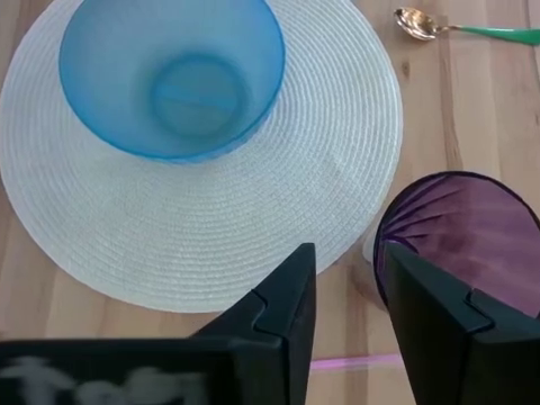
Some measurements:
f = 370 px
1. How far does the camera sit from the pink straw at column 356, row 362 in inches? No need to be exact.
12
